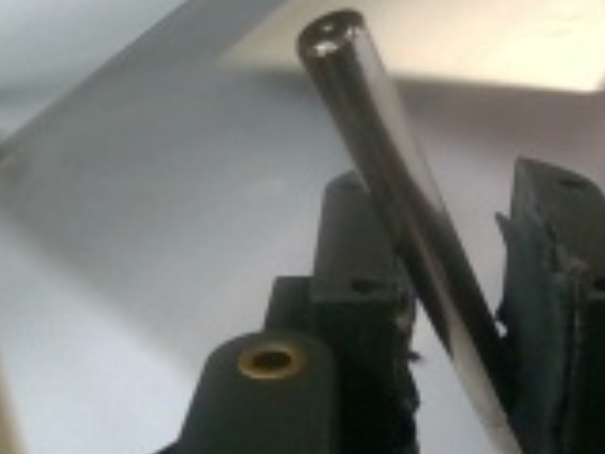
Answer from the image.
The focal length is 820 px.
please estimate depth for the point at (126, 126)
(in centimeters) 31.2 centimeters
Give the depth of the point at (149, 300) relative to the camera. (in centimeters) 25.6 centimeters
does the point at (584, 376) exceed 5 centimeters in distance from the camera Yes
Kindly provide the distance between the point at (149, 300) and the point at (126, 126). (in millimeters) 84 millimeters
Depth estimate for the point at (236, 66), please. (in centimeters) 31.0 centimeters
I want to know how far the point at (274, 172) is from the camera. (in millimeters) 270 millimeters
